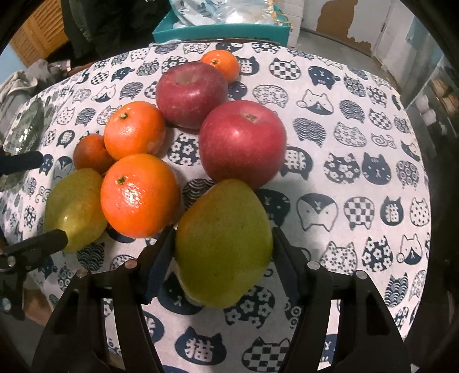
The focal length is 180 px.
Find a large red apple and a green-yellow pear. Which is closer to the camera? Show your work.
Large red apple: pixel (242, 143), depth ≈ 10.8 cm
Green-yellow pear: pixel (222, 244), depth ≈ 8.4 cm
Compare the depths: 8.4 < 10.8
Closer: green-yellow pear
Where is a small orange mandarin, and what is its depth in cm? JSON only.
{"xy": [221, 64], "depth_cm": 15.6}
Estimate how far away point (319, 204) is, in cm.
14.2
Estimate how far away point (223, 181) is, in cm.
10.9
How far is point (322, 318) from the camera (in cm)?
4.2
